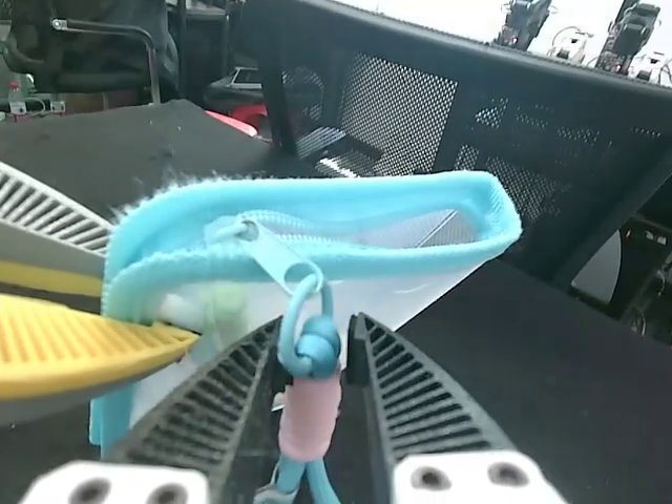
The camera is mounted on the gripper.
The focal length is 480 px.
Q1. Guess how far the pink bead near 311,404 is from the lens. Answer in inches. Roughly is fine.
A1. 5

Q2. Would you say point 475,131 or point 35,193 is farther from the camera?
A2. point 475,131

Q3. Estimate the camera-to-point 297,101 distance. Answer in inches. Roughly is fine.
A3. 23

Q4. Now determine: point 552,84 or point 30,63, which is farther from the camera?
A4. point 30,63

